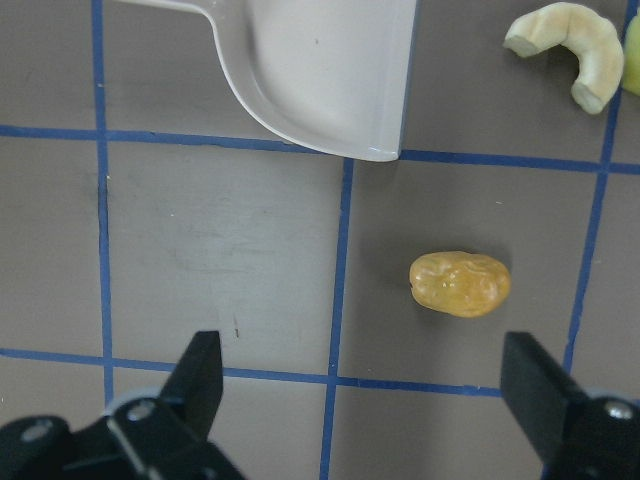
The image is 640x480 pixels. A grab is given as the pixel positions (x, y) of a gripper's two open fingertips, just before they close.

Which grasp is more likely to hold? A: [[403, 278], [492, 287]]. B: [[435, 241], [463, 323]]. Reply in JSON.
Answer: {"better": "B", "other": "finger_hits_object"}

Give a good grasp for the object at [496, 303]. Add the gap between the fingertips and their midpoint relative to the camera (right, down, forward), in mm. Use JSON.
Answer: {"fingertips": [[449, 321], [462, 241]], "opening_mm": 79, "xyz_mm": [125, 42, 442]}

